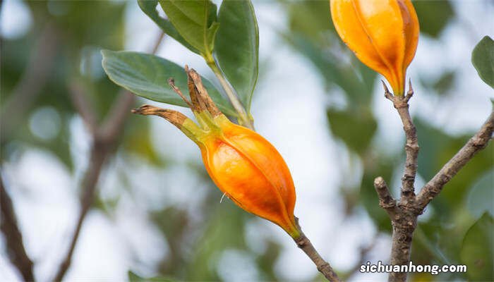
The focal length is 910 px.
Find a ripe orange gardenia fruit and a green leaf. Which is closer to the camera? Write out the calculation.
Ripe orange gardenia fruit: pixel (236, 158), depth ~ 18.6 cm
Green leaf: pixel (154, 78), depth ~ 21.7 cm
Compare the depths: 18.6 < 21.7
Closer to the camera: ripe orange gardenia fruit
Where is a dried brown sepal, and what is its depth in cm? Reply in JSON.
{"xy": [163, 113], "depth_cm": 19.1}
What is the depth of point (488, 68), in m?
0.194
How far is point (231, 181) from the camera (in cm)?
18.6
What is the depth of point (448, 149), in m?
0.297
